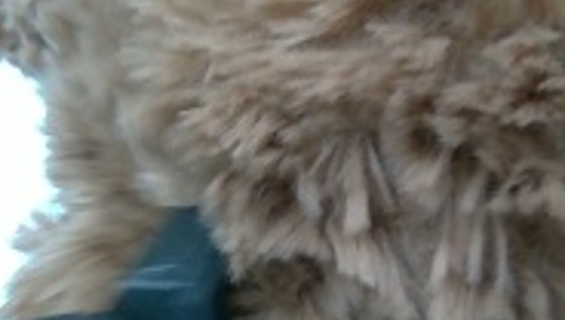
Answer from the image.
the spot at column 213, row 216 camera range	8.2 centimeters.
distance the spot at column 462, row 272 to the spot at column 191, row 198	3.5 centimeters.
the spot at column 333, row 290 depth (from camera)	7.9 centimeters.
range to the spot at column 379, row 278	7.5 centimeters.
